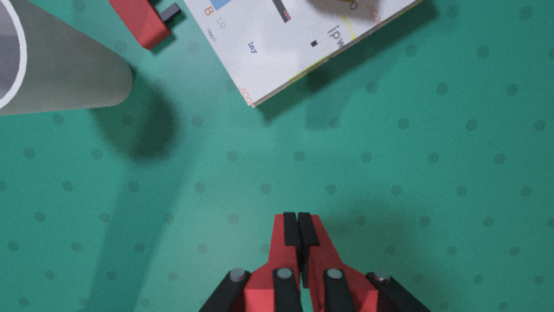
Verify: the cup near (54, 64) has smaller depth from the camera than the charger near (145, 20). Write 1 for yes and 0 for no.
1
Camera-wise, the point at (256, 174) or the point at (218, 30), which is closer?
The point at (218, 30) is closest.
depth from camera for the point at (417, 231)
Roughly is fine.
Maybe 23 centimeters.
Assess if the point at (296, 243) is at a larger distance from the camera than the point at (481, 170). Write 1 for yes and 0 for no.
0
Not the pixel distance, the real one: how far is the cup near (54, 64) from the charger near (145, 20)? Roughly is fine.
8 centimeters
